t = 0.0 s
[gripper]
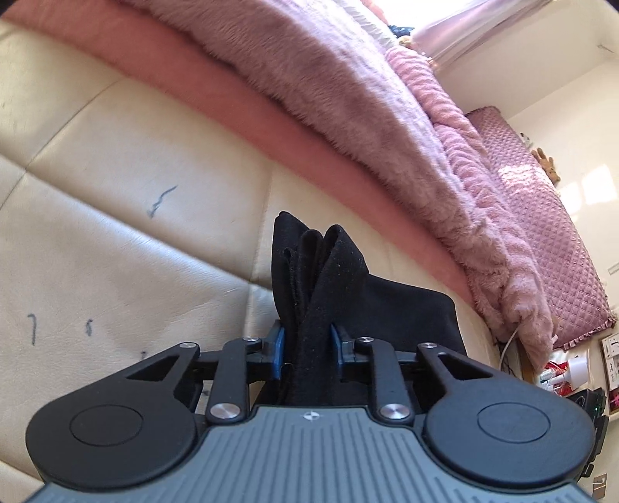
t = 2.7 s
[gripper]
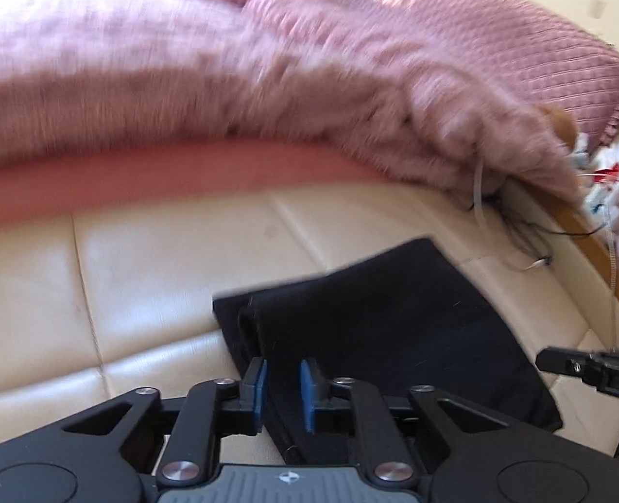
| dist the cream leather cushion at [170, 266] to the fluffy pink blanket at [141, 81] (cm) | 19.6 |
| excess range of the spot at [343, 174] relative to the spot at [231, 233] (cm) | 13.0 |
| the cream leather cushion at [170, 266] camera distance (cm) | 24.5 |
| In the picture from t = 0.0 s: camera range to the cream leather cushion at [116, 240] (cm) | 14.0 |
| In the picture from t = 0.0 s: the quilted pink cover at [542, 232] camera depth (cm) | 119.0 |
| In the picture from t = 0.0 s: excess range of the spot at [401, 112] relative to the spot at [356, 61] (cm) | 5.0 |
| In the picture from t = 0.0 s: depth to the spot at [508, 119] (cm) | 173.9 |
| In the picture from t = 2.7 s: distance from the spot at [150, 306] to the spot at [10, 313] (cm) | 9.8 |
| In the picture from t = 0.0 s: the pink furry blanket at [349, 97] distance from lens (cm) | 30.5 |
